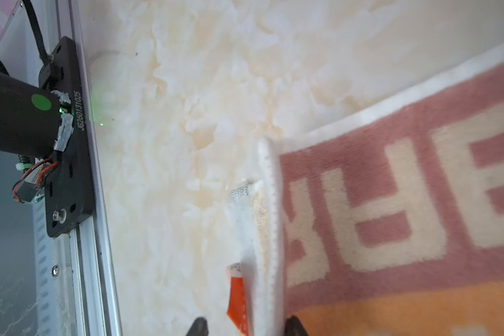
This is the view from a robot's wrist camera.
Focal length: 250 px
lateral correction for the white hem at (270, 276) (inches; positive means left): -0.6
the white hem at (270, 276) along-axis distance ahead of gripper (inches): 1.1
